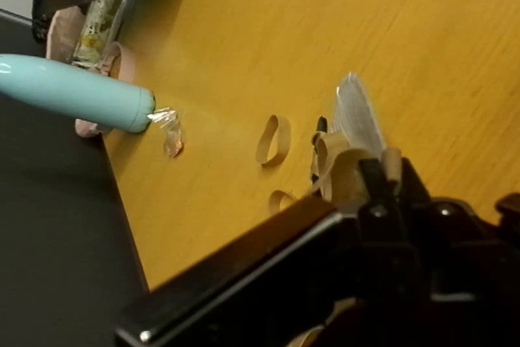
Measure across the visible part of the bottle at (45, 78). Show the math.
Real size ~ 6.3 cm
Opposite edges: (37, 107), (51, 60)
Size in the image = sqrt((51 - 37)**2 + (107 - 60)**2) = 49 px
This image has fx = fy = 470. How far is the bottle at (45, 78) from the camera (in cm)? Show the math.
Depth = focal length * real size / size in the image = 470 * 6.3 / 49 = 60.4 cm
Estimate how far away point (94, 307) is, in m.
0.552
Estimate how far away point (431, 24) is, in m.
0.336
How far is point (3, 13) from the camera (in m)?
1.253
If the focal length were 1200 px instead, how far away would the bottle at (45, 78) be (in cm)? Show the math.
Depth = focal length * real size / size in the image = 1200 * 6.3 / 49 = 154.3 cm
